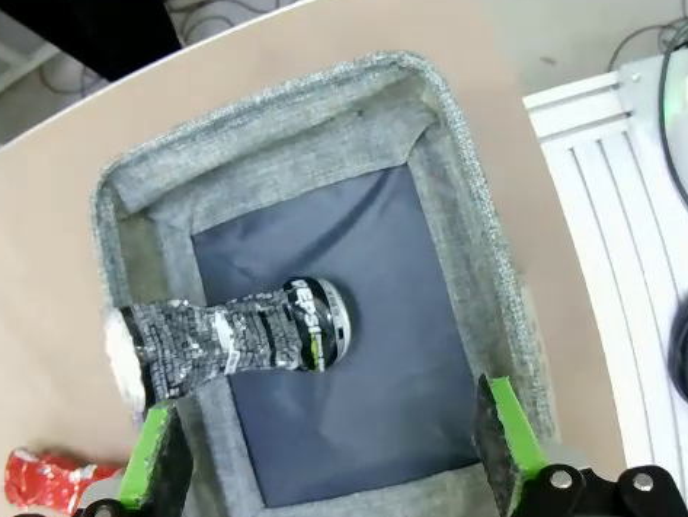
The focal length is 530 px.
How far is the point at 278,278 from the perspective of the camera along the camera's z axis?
0.351 metres

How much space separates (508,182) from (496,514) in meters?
0.214

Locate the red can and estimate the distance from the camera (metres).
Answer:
(53, 479), 0.343 metres

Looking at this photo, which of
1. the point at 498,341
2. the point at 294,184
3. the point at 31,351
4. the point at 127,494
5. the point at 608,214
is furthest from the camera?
the point at 608,214

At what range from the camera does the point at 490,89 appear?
0.342 meters

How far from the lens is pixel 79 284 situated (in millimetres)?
387

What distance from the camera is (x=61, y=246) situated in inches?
15.47

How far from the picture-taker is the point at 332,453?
33.4cm

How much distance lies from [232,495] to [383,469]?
0.106 metres

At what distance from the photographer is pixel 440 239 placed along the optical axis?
33.2 centimetres

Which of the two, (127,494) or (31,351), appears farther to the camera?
(31,351)

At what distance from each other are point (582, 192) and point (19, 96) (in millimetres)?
1564

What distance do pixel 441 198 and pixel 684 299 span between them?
290 millimetres

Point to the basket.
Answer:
(482, 245)

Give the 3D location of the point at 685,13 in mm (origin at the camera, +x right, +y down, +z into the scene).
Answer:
(920, -647, 1088)

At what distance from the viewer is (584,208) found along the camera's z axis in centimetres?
45.4

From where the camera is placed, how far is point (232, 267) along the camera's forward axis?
0.357m

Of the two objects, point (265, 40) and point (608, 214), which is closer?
point (265, 40)

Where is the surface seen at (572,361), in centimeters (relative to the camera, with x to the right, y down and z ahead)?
(15.1, 6.7, 32.1)
